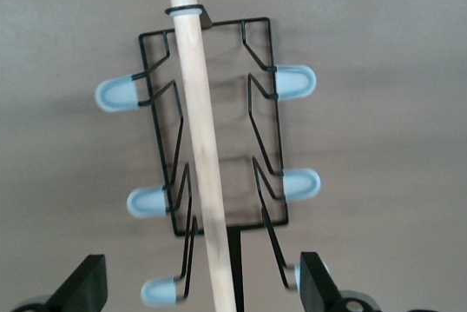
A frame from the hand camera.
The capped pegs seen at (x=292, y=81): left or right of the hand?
right

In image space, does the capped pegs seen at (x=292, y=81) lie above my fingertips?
yes

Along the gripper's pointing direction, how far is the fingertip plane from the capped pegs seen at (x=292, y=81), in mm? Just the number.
48

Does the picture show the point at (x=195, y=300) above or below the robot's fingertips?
below

